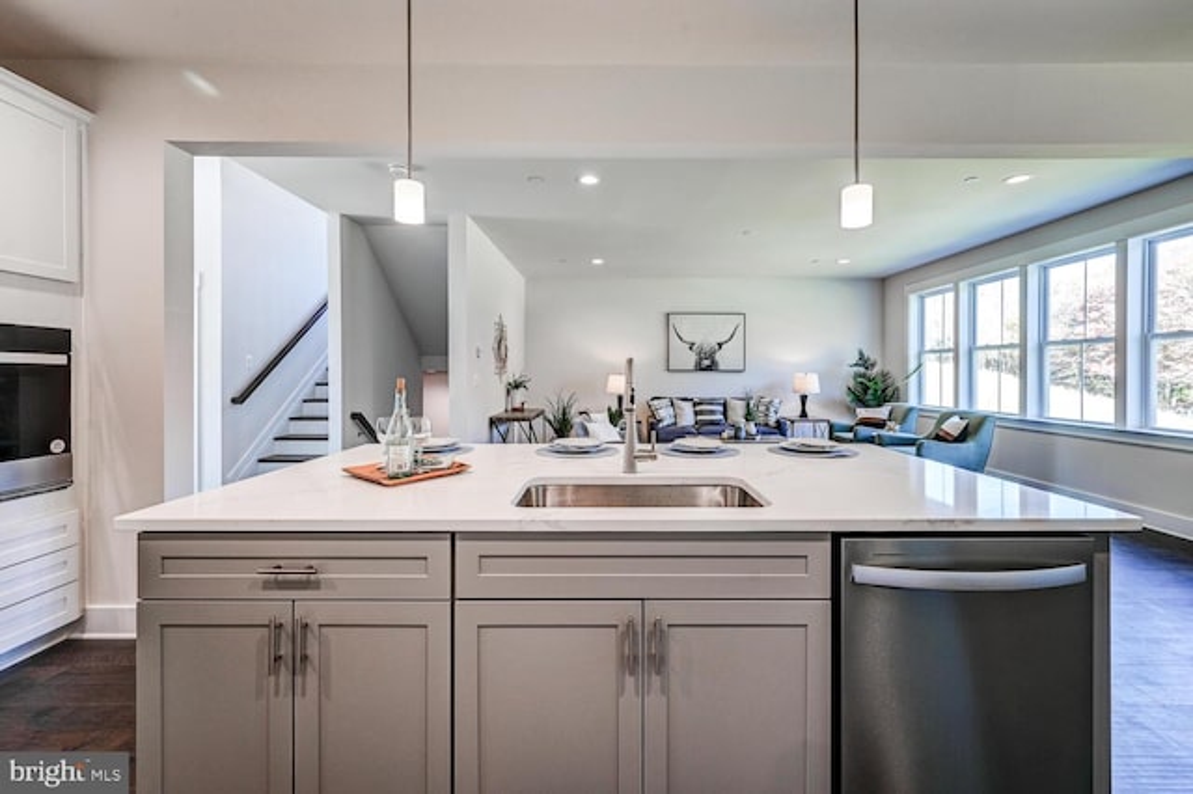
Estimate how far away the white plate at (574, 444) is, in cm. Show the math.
Endpoints: (550, 446), (604, 444)
Real size ≈ 22.1 cm
Apparent size = sqrt((604 - 550)^2 + (446 - 444)^2) = 54 px
Focal length ≈ 550 px
Depth = focal length * real size / apparent size = 550 * 22.1 / 54 = 225.1 cm
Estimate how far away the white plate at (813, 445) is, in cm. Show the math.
Endpoints: (778, 446), (840, 446)
Real size ≈ 24.9 cm
Apparent size = 840 - 778 = 62 px
Depth = focal length * real size / apparent size = 550 * 24.9 / 62 = 220.9 cm
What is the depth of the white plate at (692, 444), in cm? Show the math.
Endpoints: (670, 445), (723, 445)
Real size ≈ 21.9 cm
Apparent size = 723 - 670 = 53 px
Depth = focal length * real size / apparent size = 550 * 21.9 / 53 = 227.3 cm
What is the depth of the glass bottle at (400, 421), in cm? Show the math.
Endpoints: (398, 377), (400, 478)
Real size ≈ 31.6 cm
Apparent size = sqrt((400 - 398)^2 + (478 - 377)^2) = 101 px
Depth = focal length * real size / apparent size = 550 * 31.6 / 101 = 172.1 cm
